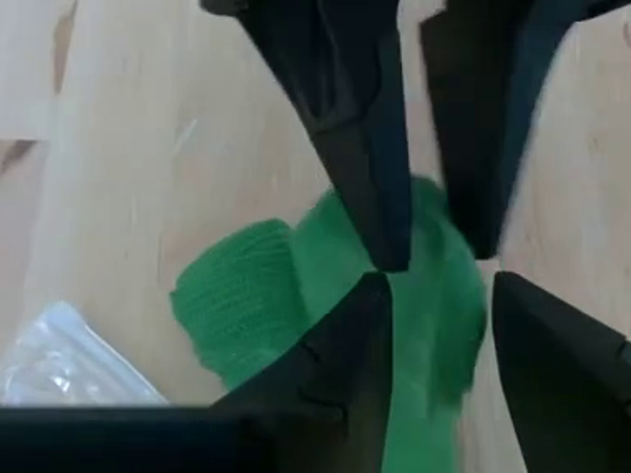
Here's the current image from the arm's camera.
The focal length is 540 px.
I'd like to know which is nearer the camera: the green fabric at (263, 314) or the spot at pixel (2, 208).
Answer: The green fabric at (263, 314)
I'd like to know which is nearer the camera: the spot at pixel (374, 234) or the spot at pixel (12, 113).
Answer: The spot at pixel (374, 234)
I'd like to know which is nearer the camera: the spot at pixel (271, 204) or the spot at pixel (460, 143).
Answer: The spot at pixel (460, 143)
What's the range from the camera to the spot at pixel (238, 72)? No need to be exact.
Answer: 228 millimetres
